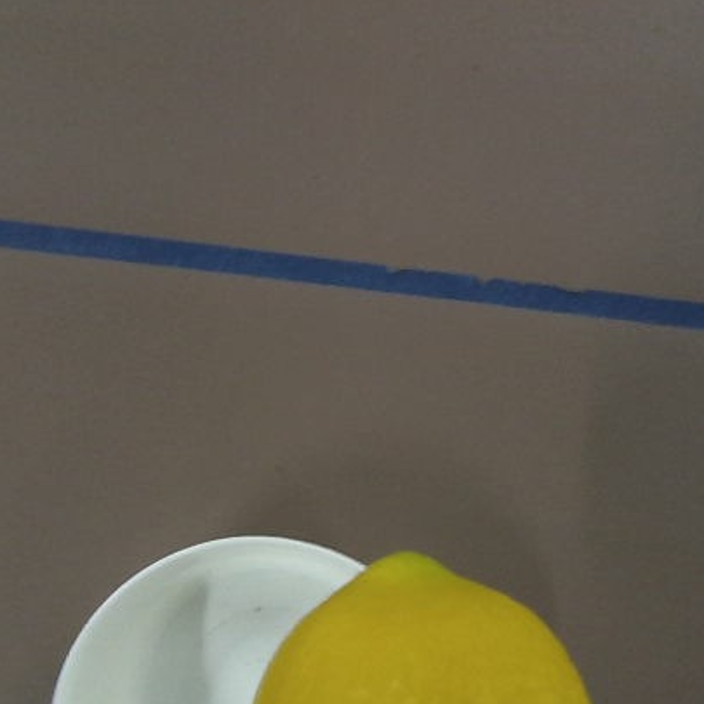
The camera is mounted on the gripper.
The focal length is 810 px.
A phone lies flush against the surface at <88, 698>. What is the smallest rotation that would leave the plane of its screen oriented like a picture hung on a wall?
34°
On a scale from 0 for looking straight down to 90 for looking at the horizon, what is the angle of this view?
7°
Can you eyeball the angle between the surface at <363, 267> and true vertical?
90°
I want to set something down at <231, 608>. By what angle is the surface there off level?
15°
